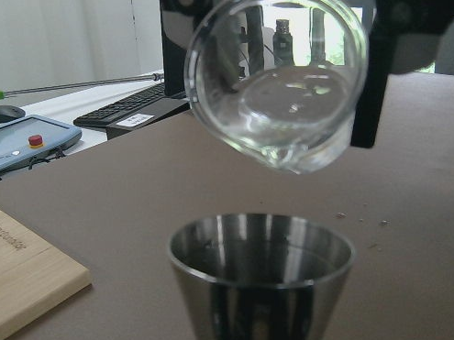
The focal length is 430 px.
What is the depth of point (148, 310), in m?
0.380
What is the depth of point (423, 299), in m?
0.376
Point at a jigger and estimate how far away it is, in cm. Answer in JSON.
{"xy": [261, 277], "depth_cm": 12.4}
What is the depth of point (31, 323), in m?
0.372
